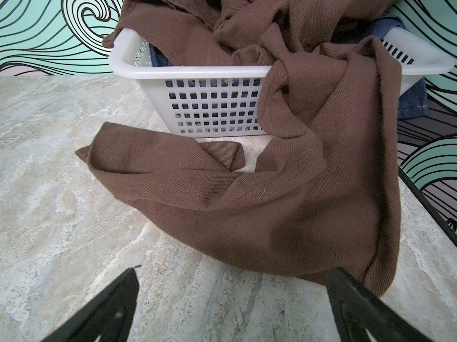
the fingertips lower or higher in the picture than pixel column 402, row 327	higher
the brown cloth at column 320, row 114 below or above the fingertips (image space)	above
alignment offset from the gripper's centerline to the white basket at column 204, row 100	left 2.6 cm; up 5.6 cm
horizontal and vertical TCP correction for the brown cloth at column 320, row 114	right 8.8 cm; up 4.7 cm
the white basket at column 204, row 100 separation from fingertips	16.2 cm
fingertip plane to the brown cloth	12.6 cm
